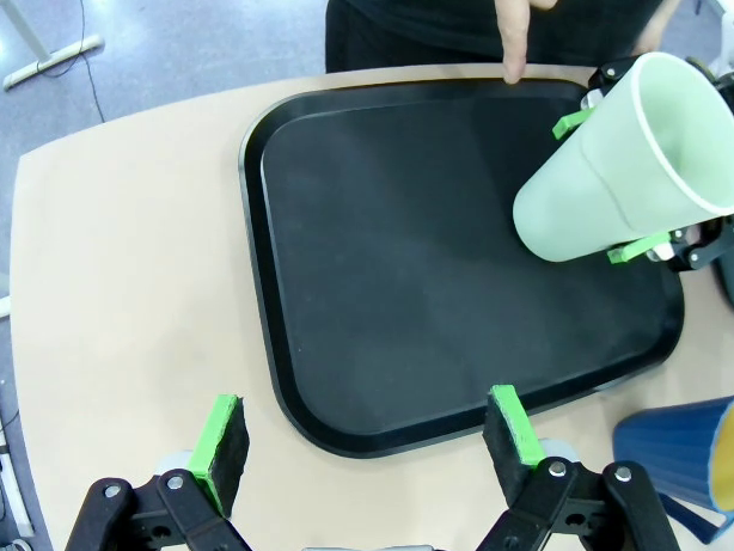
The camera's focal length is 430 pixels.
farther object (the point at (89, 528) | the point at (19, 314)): The point at (19, 314).
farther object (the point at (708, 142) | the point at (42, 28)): The point at (42, 28).
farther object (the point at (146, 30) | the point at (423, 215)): The point at (146, 30).
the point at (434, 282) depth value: 0.299 m.
